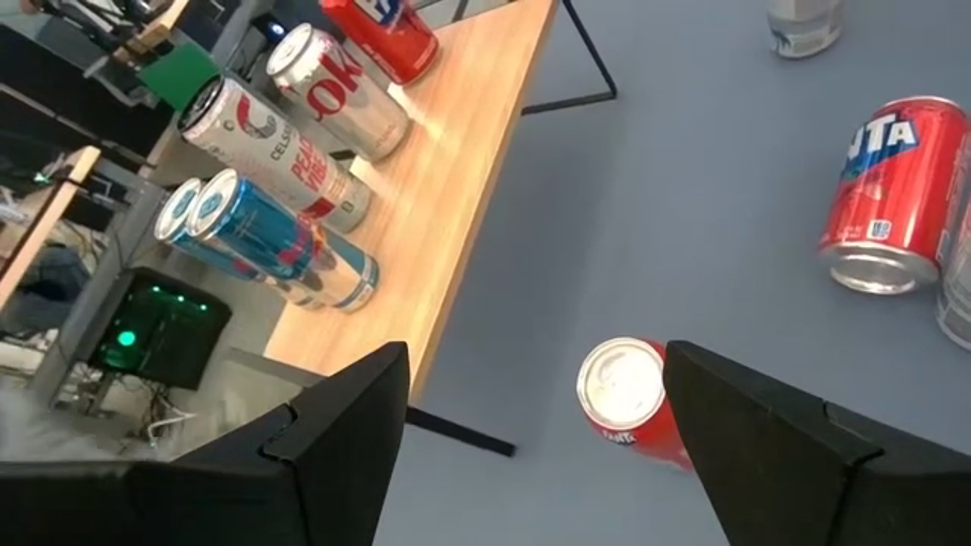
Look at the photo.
Question: what in-plane offset gets the end effector aligned with the red can at (380,23) in the wrist cam view
Report lengths in cm.
Answer: left 10.1 centimetres and up 11.3 centimetres

Question: Where does the slim blue can at (292,247) sit, left or right, with respect to the gripper?
Answer: left

Question: How far should the end effector advance along its axis to be level with the red can at (380,23) in cm?
Answer: ~34.7 centimetres

